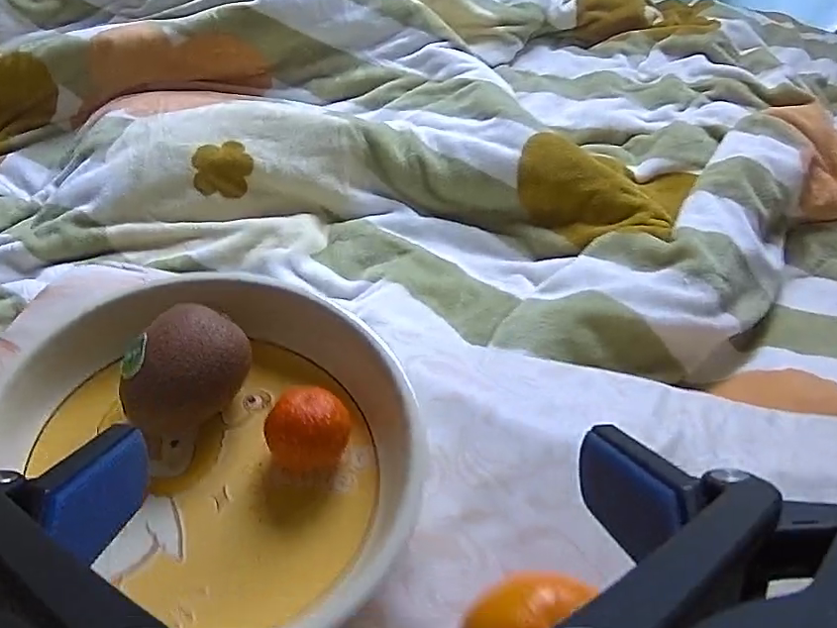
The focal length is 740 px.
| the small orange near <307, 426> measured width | 4 centimetres |
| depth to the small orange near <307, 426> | 29 centimetres |
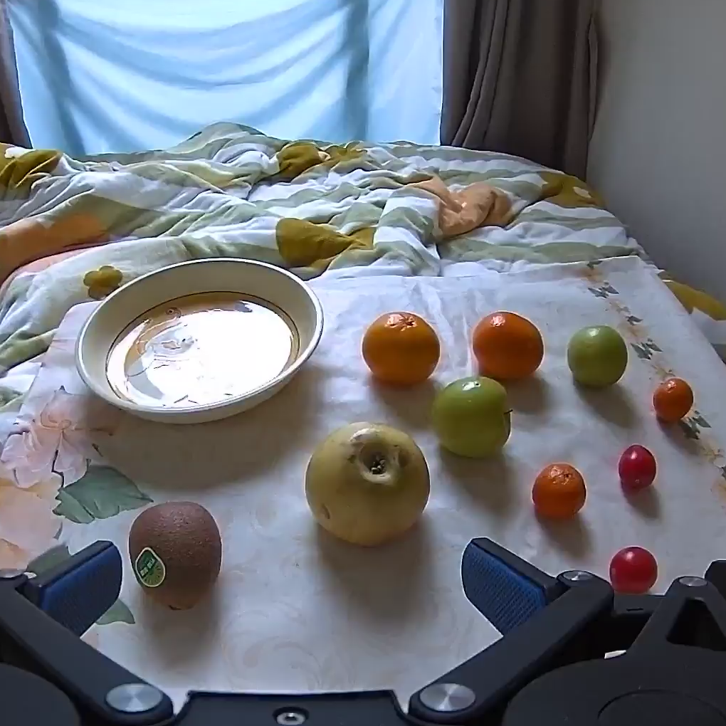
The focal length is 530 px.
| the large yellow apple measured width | 7 centimetres |
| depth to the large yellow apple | 28 centimetres |
